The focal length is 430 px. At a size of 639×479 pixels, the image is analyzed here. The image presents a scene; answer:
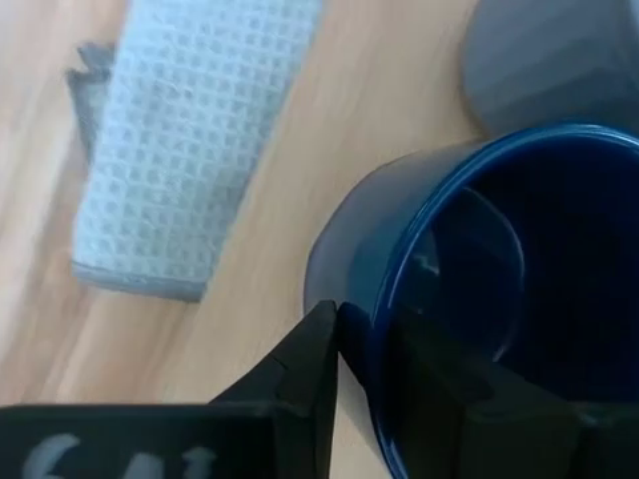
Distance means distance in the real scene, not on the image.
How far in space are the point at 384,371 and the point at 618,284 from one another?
9.2 centimetres

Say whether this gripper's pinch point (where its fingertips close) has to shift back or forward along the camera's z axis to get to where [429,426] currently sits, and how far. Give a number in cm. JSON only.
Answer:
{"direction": "back", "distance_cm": 3.9}

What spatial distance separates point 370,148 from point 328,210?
0.102 feet

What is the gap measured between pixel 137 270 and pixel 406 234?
0.127 metres

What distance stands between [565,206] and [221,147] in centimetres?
13.0

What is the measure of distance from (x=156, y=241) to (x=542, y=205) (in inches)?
5.71

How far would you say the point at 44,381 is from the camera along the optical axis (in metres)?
0.202

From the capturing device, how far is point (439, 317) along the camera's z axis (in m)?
0.165

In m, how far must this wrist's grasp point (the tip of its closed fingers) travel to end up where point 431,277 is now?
0.066

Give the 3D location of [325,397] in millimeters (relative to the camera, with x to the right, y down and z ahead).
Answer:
(1, 26, 71)

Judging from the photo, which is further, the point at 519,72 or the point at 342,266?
the point at 519,72

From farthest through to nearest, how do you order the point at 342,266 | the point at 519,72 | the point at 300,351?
the point at 519,72 > the point at 342,266 > the point at 300,351

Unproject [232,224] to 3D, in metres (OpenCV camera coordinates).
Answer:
(-0.037, -0.006, 0.184)

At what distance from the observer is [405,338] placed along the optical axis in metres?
0.082

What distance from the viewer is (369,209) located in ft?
0.386

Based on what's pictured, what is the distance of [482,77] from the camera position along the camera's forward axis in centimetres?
16.3

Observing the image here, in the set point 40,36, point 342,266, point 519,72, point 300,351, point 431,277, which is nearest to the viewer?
point 300,351

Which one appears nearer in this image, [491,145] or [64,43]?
[491,145]

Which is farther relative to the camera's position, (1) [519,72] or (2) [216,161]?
(2) [216,161]

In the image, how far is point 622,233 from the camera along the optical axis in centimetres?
12.6

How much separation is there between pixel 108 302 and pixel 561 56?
20.7 cm

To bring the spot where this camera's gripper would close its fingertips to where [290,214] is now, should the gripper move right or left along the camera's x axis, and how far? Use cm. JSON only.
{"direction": "left", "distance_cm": 2.1}

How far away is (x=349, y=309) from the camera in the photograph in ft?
0.336

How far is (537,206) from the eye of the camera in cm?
14.6

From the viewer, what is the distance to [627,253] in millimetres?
128

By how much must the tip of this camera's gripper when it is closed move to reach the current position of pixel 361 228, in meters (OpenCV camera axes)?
(0.002, -0.023, 0.006)

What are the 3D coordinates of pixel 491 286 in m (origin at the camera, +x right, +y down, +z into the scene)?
(0.066, 0.018, 0.165)
